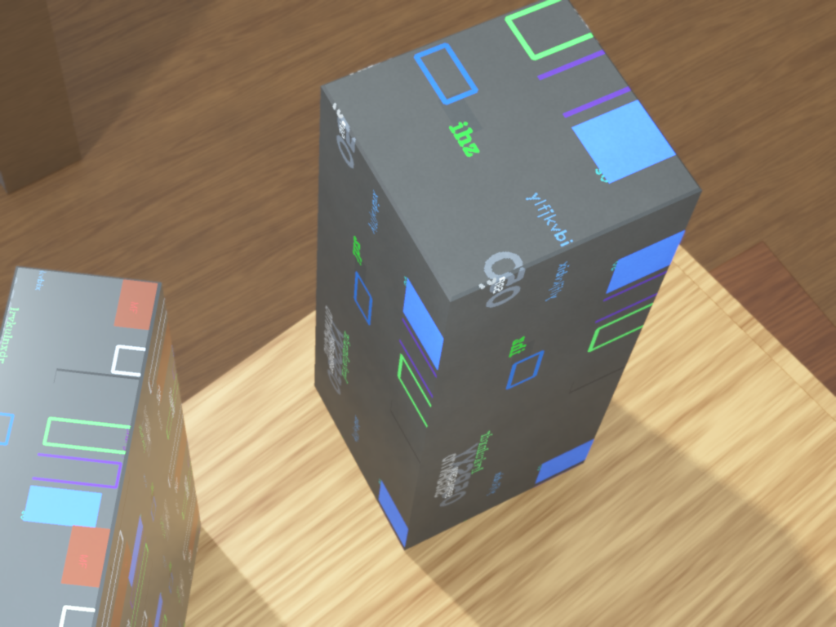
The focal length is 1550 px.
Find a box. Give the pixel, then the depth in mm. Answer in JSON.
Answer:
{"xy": [485, 260], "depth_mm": 381}

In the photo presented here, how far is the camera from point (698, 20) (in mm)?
2285

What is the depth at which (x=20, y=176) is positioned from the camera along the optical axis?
205.1 cm

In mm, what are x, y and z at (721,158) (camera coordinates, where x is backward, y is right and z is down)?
(-2175, 425, -217)

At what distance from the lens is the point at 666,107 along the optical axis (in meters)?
2.209

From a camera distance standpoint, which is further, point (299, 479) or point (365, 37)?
point (365, 37)

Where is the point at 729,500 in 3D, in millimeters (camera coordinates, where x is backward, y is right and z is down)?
(-558, 112, 67)

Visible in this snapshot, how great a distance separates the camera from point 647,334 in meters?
0.587

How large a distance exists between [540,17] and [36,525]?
186 mm

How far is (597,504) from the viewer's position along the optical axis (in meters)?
0.554

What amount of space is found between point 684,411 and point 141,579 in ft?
0.790

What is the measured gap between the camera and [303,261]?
6.737 feet

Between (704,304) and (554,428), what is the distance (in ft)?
0.384

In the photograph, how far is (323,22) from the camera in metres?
2.237

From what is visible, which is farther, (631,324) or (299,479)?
(299,479)

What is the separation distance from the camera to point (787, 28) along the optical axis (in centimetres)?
228.9

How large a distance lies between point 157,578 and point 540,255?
0.148 m

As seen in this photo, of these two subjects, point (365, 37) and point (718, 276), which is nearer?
point (718, 276)
